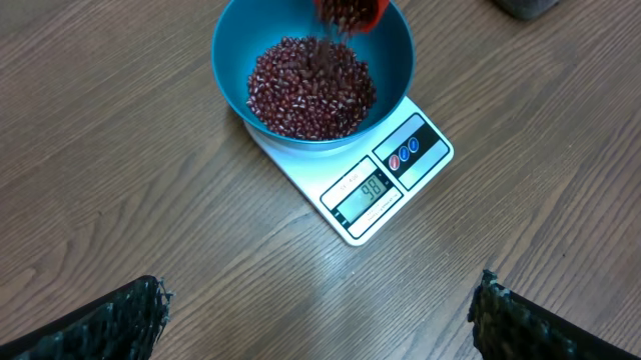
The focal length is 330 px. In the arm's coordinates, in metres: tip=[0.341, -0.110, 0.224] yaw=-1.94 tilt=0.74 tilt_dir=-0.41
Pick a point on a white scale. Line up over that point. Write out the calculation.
White scale: pixel (359, 179)
Going straight down, the gripper lands at: (311, 281)
Offset right in the image ~ 0.045 m
Offset up in the image ~ 0.098 m
Image right, in the arm's axes = (cos(yaw), sin(yaw)) = (cos(-1.94), sin(-1.94)) = (-0.361, -0.933)
Image up, in the arm's axes = (-sin(yaw), cos(yaw)) = (0.933, -0.361)
Move = offset right * image right + offset up * image up = 0.045 * (-0.361, -0.933) + 0.098 * (0.933, -0.361) = (0.075, -0.077) m
Goal = tip + move = (0.341, -0.110) + (0.075, -0.077) = (0.416, -0.187) m
Distance to move = sqrt(0.075**2 + (-0.077)**2) = 0.107 m
Lined up already (within 0.02 m)? 0.107 >= 0.02, so no
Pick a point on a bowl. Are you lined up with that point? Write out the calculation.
Bowl: pixel (256, 21)
Going straight down, the gripper lands at: (311, 281)
Offset right in the image ~ -0.056 m
Offset up in the image ~ 0.234 m
Image right, in the arm's axes = (cos(yaw), sin(yaw)) = (cos(-1.94), sin(-1.94)) = (-0.361, -0.933)
Image up, in the arm's axes = (-sin(yaw), cos(yaw)) = (0.933, -0.361)
Move = offset right * image right + offset up * image up = -0.056 * (-0.361, -0.933) + 0.234 * (0.933, -0.361) = (0.239, -0.032) m
Goal = tip + move = (0.341, -0.110) + (0.239, -0.032) = (0.580, -0.142) m
Distance to move = sqrt(0.239**2 + (-0.032)**2) = 0.241 m
Lined up (within 0.02 m)? 0.241 >= 0.02, so no
